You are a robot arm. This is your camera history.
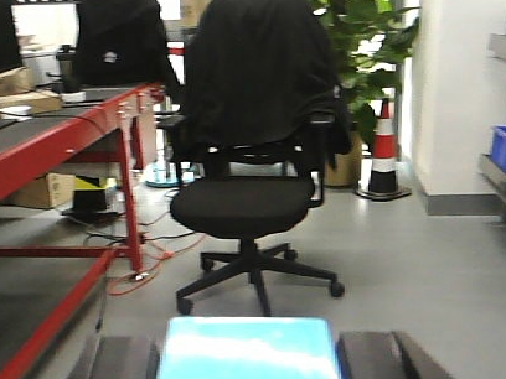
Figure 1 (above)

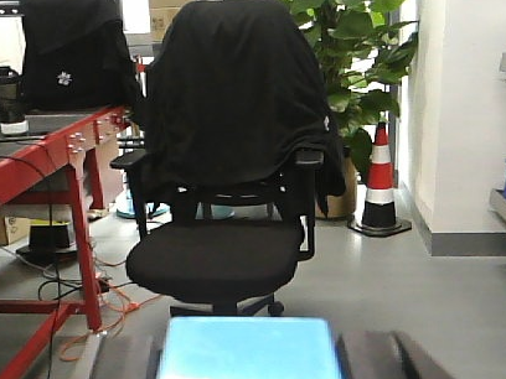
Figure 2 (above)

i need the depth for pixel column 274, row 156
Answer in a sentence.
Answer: That's 192 centimetres.
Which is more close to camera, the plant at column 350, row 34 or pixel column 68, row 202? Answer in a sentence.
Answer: Pixel column 68, row 202 is nearer.
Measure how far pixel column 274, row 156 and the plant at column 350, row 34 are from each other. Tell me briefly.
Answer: Close to 101 centimetres.
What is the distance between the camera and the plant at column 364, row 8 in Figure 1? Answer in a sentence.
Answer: I'd estimate 299 centimetres.
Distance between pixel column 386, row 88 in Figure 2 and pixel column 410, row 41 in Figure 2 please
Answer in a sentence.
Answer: It's about 33 centimetres.
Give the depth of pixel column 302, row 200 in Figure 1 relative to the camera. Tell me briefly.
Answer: About 203 centimetres from the camera.
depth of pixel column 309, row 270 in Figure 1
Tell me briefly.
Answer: Approximately 228 centimetres.
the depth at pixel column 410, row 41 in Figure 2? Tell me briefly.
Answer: Depth: 288 centimetres.
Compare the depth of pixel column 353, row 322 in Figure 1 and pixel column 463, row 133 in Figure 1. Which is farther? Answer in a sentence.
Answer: I think pixel column 463, row 133 in Figure 1.
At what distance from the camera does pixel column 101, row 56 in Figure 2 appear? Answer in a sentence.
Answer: The camera is 221 centimetres from pixel column 101, row 56 in Figure 2.
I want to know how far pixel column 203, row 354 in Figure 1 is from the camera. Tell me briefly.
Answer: Around 10 centimetres.
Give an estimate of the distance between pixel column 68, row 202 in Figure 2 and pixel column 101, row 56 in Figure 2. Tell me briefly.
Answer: roughly 55 centimetres
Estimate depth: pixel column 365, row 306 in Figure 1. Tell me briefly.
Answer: 220 centimetres or so.
